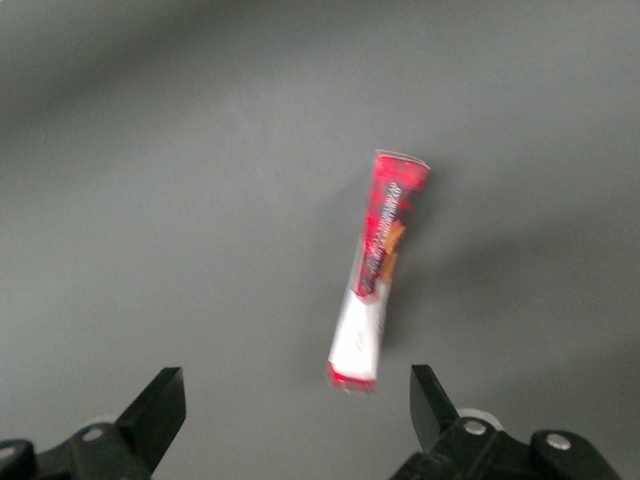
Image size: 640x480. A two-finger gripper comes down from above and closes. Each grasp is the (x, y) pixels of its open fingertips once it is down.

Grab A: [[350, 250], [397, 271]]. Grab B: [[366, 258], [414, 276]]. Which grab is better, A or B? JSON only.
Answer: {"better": "A", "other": "finger_hits_object"}

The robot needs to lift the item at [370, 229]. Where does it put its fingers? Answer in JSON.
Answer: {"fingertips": [[344, 265], [398, 277]]}

